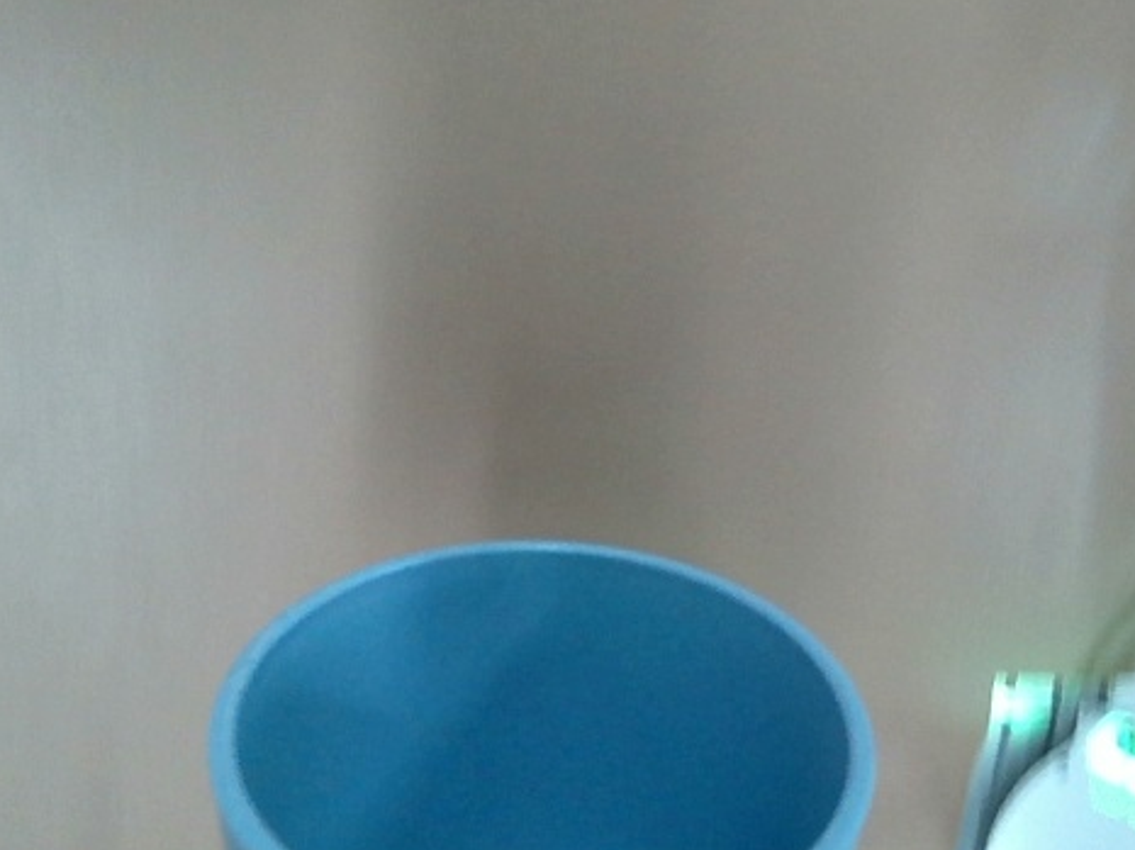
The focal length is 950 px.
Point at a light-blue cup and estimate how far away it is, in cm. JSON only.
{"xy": [541, 787], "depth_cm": 21.2}
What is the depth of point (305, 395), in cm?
39.4
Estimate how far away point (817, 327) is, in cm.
46.7
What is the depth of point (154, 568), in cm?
38.9
